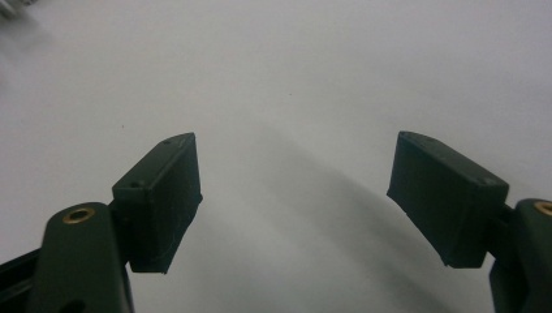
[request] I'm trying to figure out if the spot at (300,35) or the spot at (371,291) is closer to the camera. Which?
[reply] the spot at (371,291)
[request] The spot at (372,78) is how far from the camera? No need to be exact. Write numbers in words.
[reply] fifteen centimetres
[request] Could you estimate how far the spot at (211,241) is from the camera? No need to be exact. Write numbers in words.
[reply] thirteen centimetres
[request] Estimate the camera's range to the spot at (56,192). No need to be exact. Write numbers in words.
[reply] seventeen centimetres
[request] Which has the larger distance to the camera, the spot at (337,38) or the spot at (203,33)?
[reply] the spot at (203,33)
